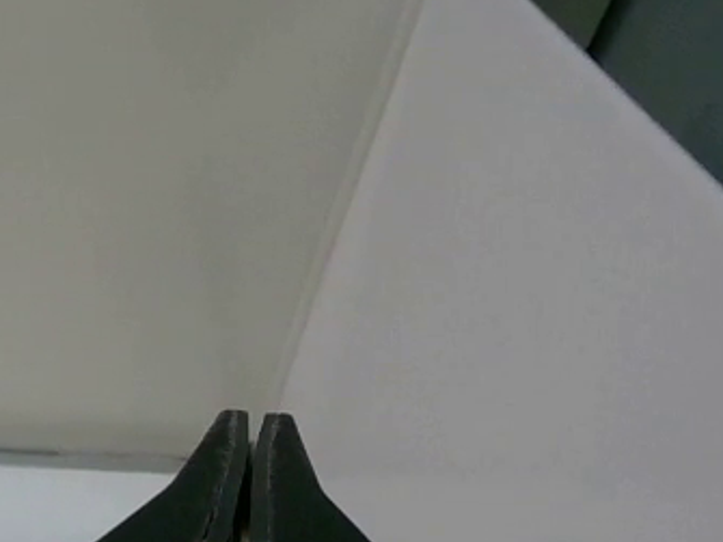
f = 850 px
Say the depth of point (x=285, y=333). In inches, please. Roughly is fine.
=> It's about 32 inches away.
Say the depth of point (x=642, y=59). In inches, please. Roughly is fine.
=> It's about 114 inches away.
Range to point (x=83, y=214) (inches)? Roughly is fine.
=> The camera is 26 inches from point (x=83, y=214).
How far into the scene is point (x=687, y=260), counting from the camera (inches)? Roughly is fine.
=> 14 inches, roughly.
